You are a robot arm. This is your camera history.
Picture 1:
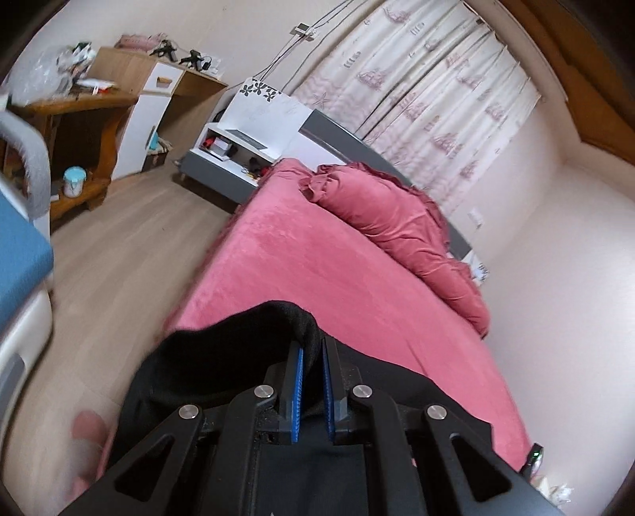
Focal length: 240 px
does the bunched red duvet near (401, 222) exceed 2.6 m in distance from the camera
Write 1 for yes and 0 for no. 0
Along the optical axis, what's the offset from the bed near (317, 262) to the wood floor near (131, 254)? 0.18 m.
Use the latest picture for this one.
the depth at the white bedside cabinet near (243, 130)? 1.50 m.
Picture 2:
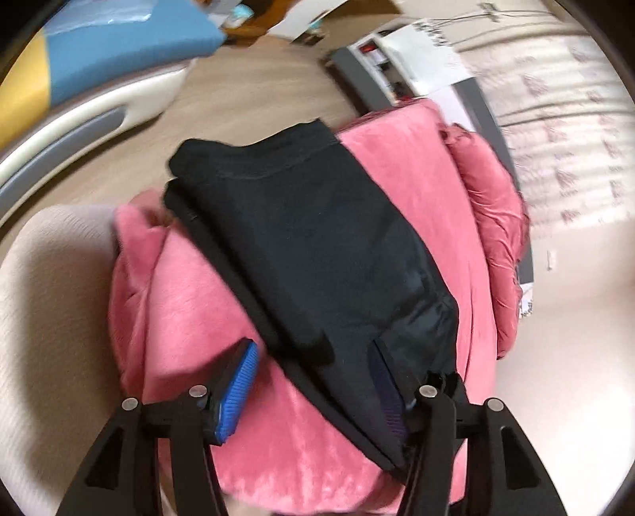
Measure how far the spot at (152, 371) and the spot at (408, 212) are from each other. 0.37 m.
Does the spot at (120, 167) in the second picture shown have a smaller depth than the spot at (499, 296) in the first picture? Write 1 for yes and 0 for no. 1
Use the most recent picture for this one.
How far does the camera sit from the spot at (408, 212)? 0.35 m.
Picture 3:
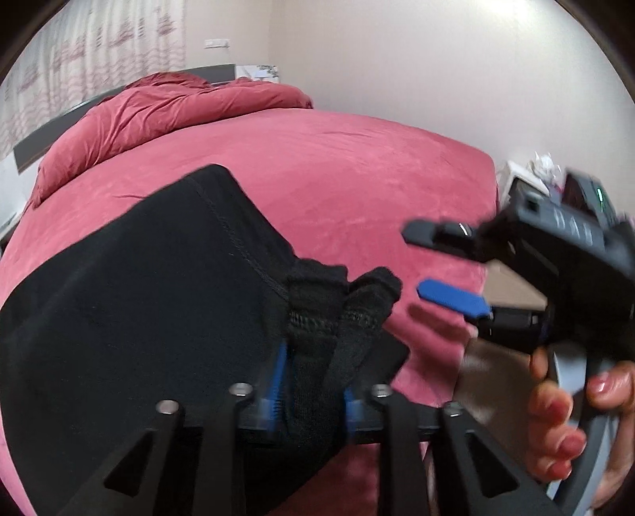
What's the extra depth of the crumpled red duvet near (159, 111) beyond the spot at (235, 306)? 0.60 m.
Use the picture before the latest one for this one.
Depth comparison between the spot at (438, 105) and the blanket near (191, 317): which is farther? The spot at (438, 105).
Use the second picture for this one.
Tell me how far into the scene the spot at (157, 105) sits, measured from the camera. 0.39 m.
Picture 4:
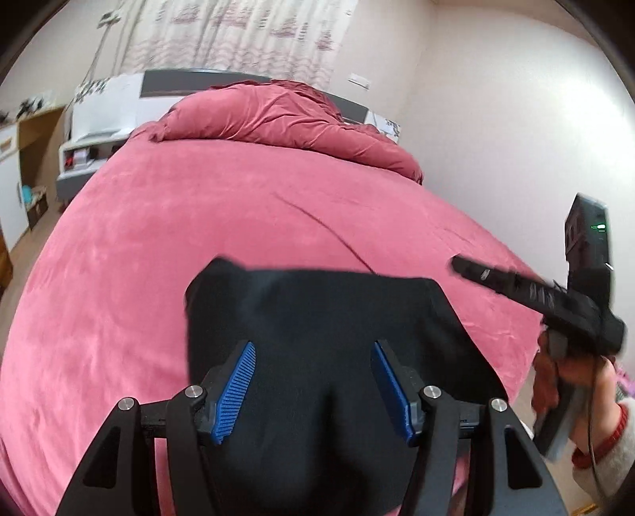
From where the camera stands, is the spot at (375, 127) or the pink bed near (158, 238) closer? The pink bed near (158, 238).
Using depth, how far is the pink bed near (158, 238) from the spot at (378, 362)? 0.35 m.
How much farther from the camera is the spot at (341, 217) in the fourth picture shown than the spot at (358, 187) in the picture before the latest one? 0.17 m.
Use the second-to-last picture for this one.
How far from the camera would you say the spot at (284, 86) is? 1.15 m.
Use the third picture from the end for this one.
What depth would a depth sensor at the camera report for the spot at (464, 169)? 0.90 m.
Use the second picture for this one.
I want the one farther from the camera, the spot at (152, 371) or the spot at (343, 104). The spot at (343, 104).
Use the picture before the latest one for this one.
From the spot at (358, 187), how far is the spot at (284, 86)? 1.31 m.
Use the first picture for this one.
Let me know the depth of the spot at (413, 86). 1.29 m.
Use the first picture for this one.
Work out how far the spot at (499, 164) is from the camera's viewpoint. 1.61 m.
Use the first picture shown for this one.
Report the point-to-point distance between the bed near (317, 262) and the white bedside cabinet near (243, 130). 1.43 m.
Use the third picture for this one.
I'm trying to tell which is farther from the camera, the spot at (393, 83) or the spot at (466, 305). The spot at (393, 83).
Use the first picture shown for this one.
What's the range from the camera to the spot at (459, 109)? 1.34 m.
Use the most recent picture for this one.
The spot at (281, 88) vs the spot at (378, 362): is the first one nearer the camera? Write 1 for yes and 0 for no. 0
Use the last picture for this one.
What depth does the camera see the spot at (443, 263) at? 0.52 m.
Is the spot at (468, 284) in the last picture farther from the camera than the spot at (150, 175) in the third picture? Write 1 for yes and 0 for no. 1
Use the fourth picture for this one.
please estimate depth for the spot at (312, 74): 1.45 m.
